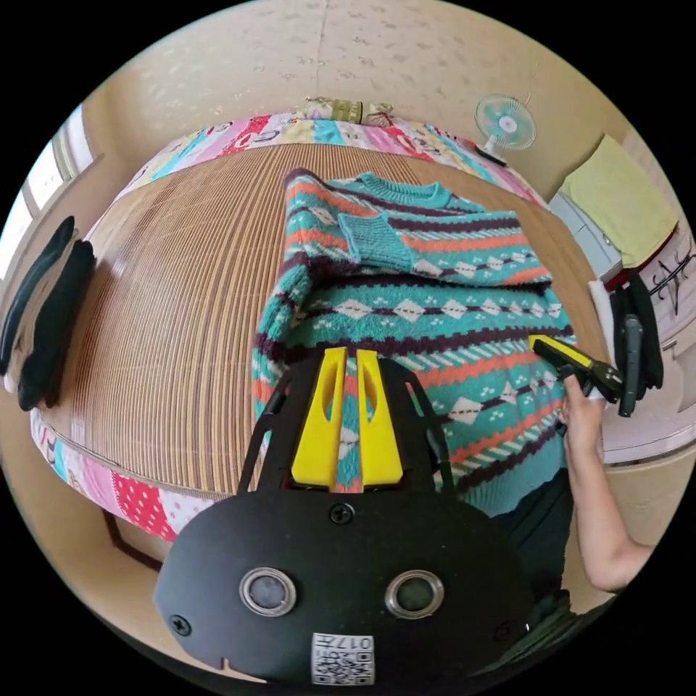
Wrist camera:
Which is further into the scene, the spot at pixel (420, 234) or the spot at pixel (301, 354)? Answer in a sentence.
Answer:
Between the spot at pixel (420, 234) and the spot at pixel (301, 354), the one lying at greater depth is the spot at pixel (420, 234).
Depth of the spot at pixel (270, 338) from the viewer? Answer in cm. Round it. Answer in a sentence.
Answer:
The spot at pixel (270, 338) has a depth from the camera of 22 cm.
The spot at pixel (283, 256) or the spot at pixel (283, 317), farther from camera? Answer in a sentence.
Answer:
Seen from the camera, of the spot at pixel (283, 256) and the spot at pixel (283, 317) the further one is the spot at pixel (283, 256).
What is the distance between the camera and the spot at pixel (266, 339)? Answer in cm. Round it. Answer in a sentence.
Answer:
In camera coordinates, the spot at pixel (266, 339) has a depth of 22 cm.
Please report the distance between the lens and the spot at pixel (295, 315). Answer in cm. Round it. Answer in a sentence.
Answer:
The picture puts the spot at pixel (295, 315) at a depth of 26 cm.
